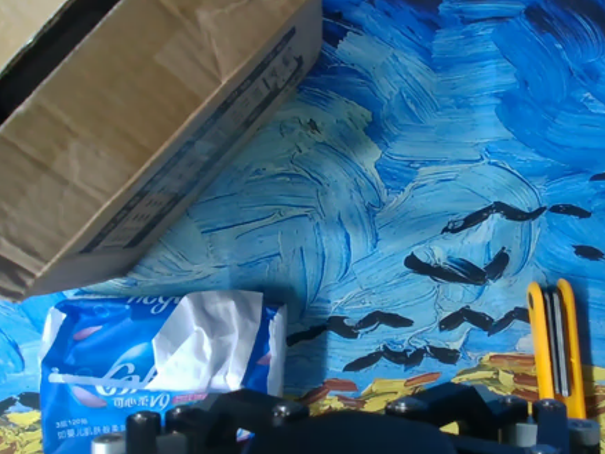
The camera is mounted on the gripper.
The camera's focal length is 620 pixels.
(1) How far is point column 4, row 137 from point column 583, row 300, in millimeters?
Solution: ~351 mm
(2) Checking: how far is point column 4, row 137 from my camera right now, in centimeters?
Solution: ~26 cm
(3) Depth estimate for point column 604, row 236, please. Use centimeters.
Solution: ~41 cm
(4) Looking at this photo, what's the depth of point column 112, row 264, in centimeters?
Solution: ~38 cm
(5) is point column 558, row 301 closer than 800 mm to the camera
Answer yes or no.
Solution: yes
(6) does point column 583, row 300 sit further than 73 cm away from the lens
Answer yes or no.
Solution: no
